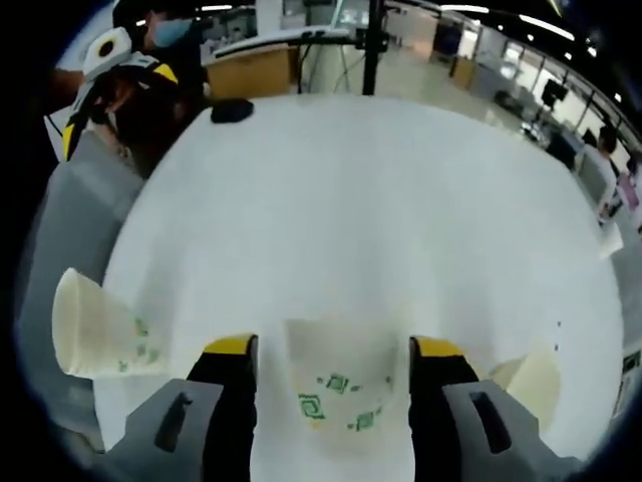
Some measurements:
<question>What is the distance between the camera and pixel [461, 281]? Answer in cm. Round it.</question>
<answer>~19 cm</answer>
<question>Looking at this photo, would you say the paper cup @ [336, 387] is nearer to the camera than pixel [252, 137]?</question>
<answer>yep</answer>
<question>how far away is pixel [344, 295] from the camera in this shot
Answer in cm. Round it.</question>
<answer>~18 cm</answer>
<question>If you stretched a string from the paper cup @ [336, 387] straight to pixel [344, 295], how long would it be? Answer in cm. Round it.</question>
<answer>~8 cm</answer>
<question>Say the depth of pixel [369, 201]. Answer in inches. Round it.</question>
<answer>~9 in</answer>
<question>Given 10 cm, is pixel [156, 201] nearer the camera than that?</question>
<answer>nope</answer>
